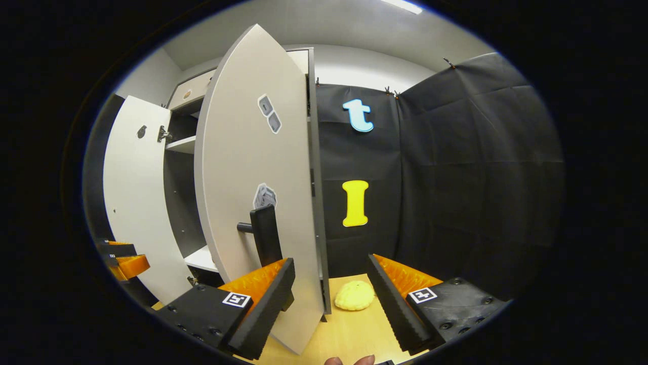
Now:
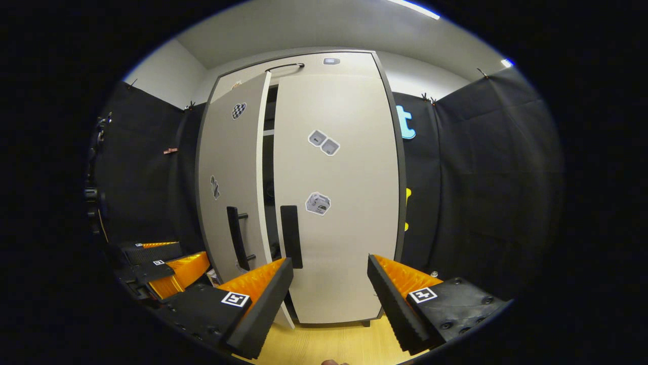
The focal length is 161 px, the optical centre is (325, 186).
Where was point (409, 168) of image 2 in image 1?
[363, 161]
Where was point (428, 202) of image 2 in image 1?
[388, 194]
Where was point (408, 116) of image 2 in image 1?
[366, 110]
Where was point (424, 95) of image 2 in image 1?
[387, 88]
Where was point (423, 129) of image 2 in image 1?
[382, 122]
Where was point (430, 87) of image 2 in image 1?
[394, 80]
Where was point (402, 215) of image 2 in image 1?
[319, 207]
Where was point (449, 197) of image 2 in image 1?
[410, 190]
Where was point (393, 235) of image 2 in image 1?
[312, 227]
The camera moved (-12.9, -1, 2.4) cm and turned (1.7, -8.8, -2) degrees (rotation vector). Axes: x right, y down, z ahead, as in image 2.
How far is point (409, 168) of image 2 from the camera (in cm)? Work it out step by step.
Match in image 1: (363, 161)
Lens distortion: too large to triangulate
Depth ~ 97.7 cm
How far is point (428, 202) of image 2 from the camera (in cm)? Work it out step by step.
Match in image 1: (388, 194)
Lens distortion: too large to triangulate
Depth ~ 97.0 cm
